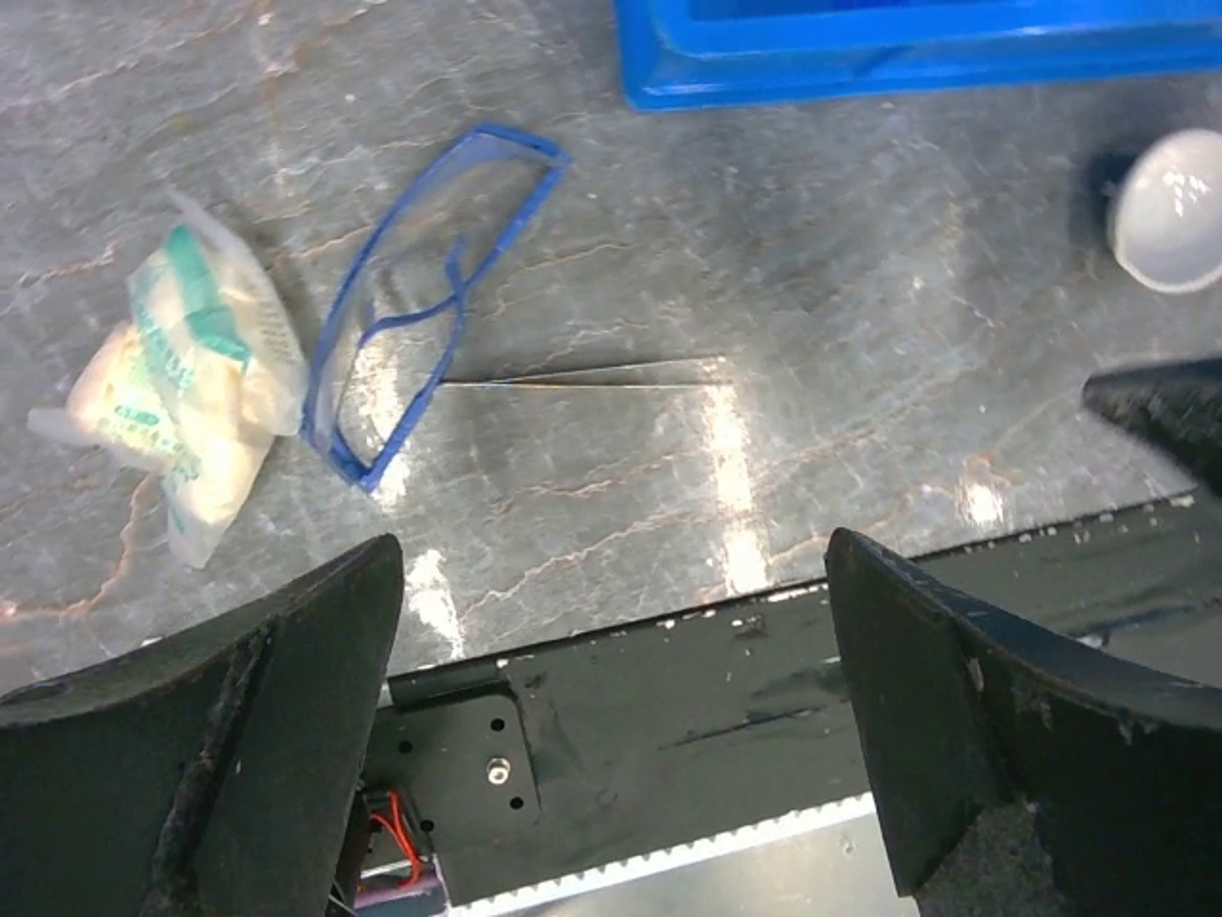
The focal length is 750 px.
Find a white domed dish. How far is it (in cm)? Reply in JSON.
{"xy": [1165, 228], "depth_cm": 31.9}
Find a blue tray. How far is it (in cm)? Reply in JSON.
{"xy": [694, 52], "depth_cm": 20.8}
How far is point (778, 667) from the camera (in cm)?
34.7
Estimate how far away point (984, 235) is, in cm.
32.2
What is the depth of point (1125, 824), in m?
0.062
